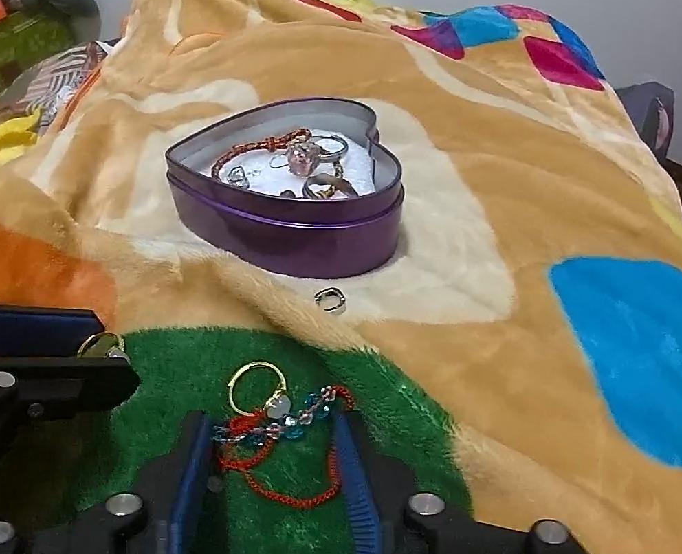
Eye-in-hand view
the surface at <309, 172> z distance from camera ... 7.1 inches
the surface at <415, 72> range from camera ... 10.4 inches
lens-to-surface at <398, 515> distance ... 2.9 inches
